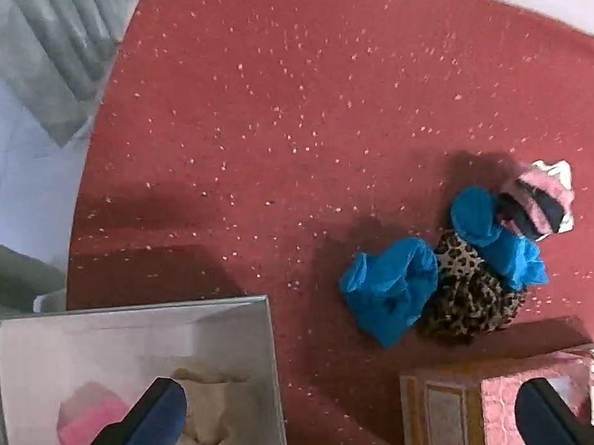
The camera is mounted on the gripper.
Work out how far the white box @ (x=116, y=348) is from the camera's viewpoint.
approximately 283 millimetres
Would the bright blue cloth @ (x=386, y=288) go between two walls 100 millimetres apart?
yep
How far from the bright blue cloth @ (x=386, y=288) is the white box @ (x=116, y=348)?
approximately 228 millimetres
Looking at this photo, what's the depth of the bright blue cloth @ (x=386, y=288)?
approximately 288 millimetres
